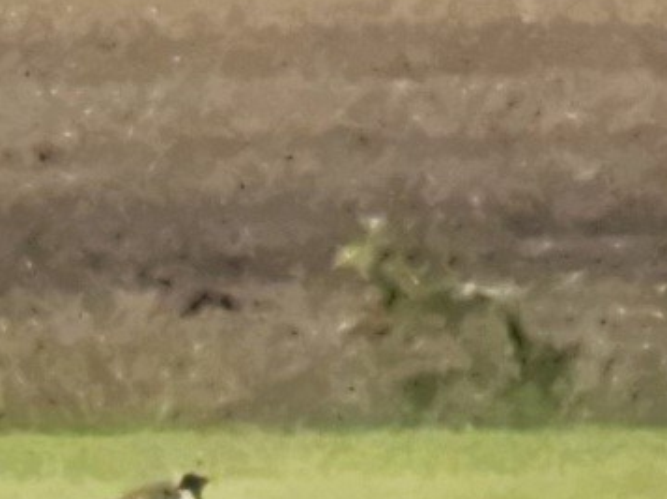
How long is it, the weed clump at (454, 335)?

Approximately 56cm.

i need the depth for the weed clump at (454, 335)

Maybe 470cm.

